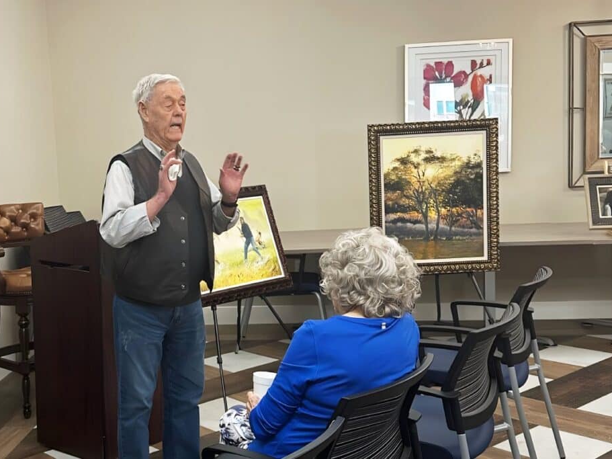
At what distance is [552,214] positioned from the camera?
5.52 meters

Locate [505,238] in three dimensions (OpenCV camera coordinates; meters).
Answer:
(1.31, 0.06, 4.64)

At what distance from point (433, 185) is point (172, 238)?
7.05 feet

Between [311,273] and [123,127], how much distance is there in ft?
6.46

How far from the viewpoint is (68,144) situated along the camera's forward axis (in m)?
5.65

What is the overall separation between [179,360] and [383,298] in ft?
3.46

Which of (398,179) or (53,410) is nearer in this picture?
(53,410)

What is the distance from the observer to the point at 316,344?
1.73 metres

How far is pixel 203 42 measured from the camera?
18.1 feet

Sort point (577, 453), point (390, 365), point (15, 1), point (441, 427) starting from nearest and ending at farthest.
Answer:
point (390, 365) < point (441, 427) < point (577, 453) < point (15, 1)

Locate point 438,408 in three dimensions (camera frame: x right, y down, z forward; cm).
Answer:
(45, 61, 243)

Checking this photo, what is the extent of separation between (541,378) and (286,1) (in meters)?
3.60

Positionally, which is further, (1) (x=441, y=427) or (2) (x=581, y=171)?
(2) (x=581, y=171)

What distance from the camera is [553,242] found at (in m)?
4.53

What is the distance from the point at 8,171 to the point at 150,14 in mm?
1690

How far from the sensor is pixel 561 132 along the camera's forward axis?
214 inches

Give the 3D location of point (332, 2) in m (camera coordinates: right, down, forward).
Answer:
(0.21, -1.76, 5.46)

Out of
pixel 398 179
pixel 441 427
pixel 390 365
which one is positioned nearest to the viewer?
pixel 390 365

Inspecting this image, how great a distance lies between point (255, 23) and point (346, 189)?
4.85 feet

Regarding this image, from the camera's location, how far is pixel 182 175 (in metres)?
2.55

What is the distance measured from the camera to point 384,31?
5453 millimetres

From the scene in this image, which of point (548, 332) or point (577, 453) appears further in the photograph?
point (548, 332)

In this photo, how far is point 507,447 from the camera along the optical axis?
10.5 ft
